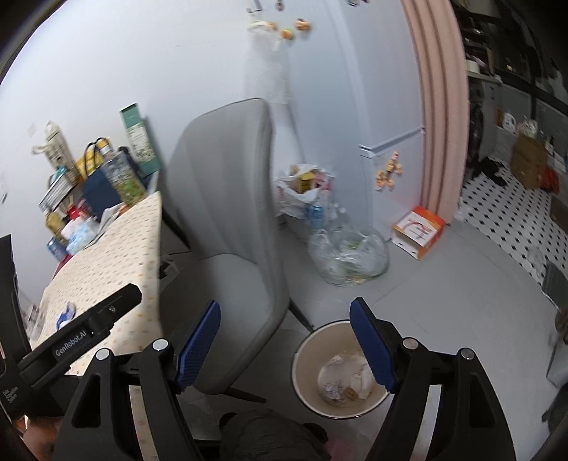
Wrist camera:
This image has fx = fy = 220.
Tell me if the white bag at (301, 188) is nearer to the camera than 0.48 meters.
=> No
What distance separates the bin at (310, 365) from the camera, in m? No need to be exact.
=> 0.54 meters
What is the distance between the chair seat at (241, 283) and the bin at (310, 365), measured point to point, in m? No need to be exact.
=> 0.32 meters
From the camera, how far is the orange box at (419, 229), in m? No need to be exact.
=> 0.99 meters
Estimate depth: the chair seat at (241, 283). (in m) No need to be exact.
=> 0.64 meters
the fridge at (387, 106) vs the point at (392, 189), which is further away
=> The point at (392, 189)
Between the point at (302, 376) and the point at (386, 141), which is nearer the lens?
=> The point at (302, 376)
